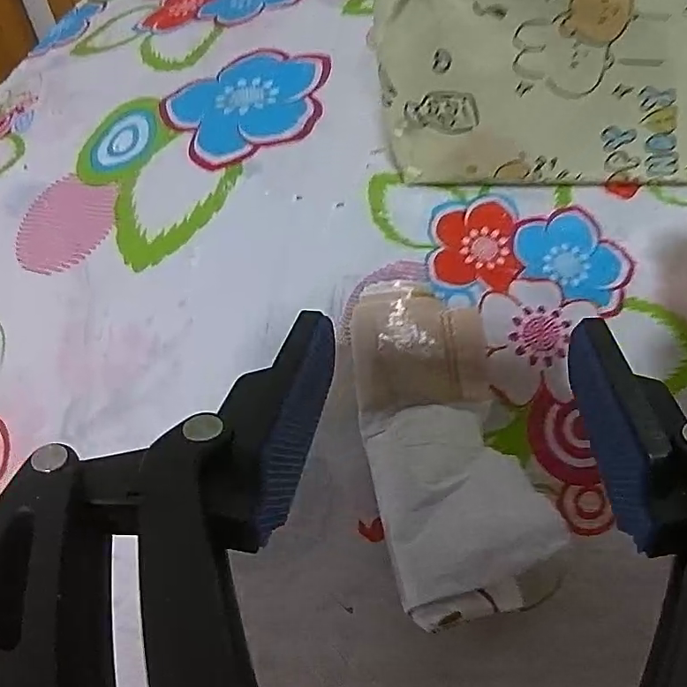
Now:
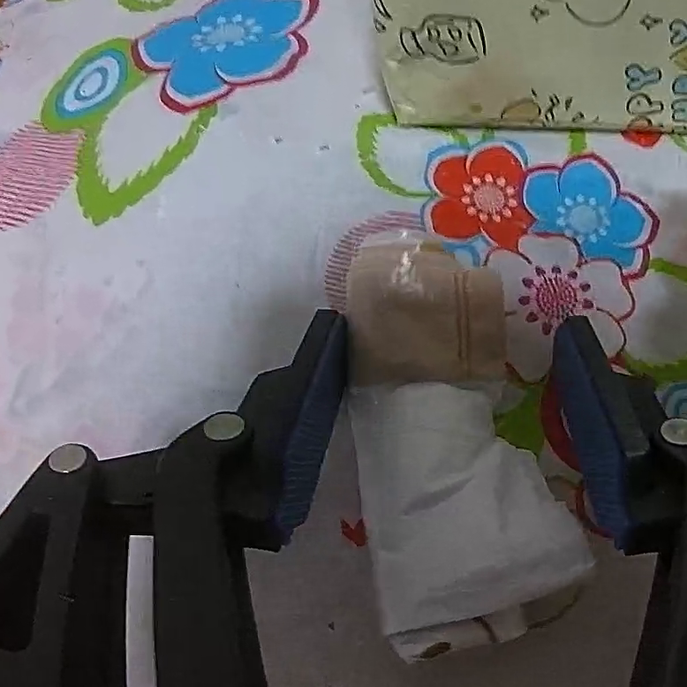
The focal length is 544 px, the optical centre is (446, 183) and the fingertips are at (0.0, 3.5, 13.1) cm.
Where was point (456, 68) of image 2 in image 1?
[453, 136]
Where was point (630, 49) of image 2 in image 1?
[606, 115]
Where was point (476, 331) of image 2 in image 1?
[462, 363]
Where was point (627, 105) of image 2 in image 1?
[606, 162]
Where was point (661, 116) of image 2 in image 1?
[637, 170]
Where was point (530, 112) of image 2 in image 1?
[520, 171]
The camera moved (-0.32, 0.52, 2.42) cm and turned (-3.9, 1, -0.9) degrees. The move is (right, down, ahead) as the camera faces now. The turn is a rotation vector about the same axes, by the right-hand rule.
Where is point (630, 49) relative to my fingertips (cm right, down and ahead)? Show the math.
In image 1: (606, 115)
Lens distortion: too large to triangulate
Depth by eye: about 14.4 cm
Right of the camera: about 5.2 cm
Down from the camera: about -3.8 cm
From the fingertips = (right, down, depth) - fingertips = (5.2, -3.8, 14.4) - (0.0, 3.5, 13.1) = (5.2, -7.3, 1.3) cm
Between the fingers? no
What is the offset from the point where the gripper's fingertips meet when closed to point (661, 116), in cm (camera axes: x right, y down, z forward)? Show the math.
In image 1: (637, 170)
Lens distortion: too large to triangulate
Depth by eye: about 16.4 cm
Right of the camera: about 6.9 cm
Down from the camera: about -2.2 cm
From the fingertips = (right, down, depth) - fingertips = (6.9, -2.2, 16.4) - (0.0, 3.5, 13.1) = (6.9, -5.7, 3.3) cm
Between the fingers? no
